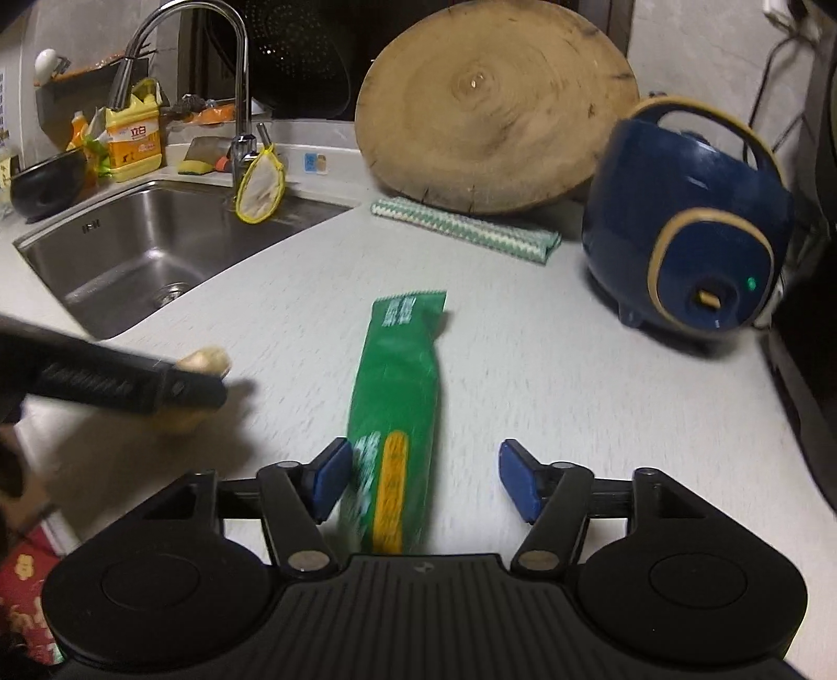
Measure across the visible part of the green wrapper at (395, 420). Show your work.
Actual size ≈ 3.6 cm
Endpoints: (349, 415), (434, 425)
Apparent size = √((434 − 349)² + (425 − 415)²) = 86 px
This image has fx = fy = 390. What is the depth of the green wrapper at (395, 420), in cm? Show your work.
Depth = focal length × actual size / apparent size = 390 × 3.6 / 86 = 16.3 cm
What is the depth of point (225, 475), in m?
0.17
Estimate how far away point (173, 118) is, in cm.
71.2
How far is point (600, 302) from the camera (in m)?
0.36
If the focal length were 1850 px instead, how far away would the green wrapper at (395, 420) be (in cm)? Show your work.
Depth = focal length × actual size / apparent size = 1850 × 3.6 / 86 = 77.4 cm
